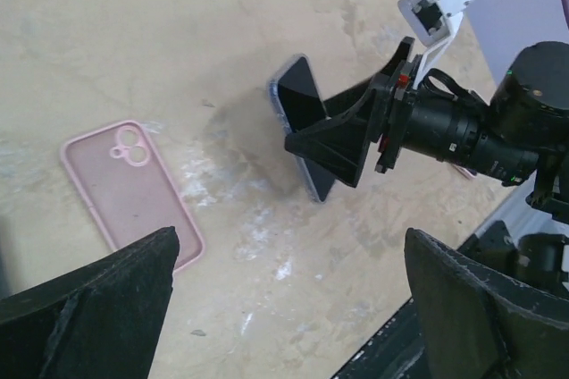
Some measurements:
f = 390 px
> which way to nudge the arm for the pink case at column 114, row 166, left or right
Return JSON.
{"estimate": "left"}
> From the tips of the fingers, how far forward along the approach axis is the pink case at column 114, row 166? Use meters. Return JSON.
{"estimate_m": 0.163}
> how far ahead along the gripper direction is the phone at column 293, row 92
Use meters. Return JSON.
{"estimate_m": 0.213}
